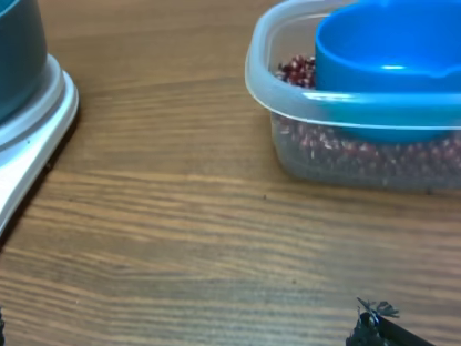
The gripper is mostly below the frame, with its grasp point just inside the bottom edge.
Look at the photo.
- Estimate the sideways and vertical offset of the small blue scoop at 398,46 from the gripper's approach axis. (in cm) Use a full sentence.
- The sideways and vertical offset from the gripper's axis to the small blue scoop at 398,46 is 12.9 centimeters to the right and 6.5 centimeters up.
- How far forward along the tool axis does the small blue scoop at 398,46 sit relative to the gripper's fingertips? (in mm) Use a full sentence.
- Counting only the direction the gripper points, the small blue scoop at 398,46 is ahead of the jaw tips by 160 millimeters.
